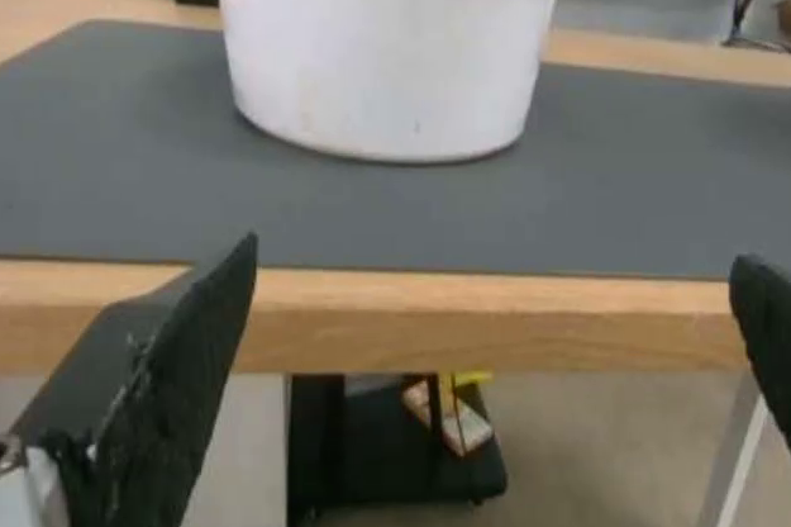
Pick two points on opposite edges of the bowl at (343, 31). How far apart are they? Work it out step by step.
Actual size ~ 18.8 cm
Edge pixels: (220, 13), (539, 60)
Size in pixels = sqrt((539 - 220)**2 + (60 - 13)**2) = 322 px
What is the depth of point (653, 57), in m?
0.78
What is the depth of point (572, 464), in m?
1.43
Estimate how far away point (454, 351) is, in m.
0.26
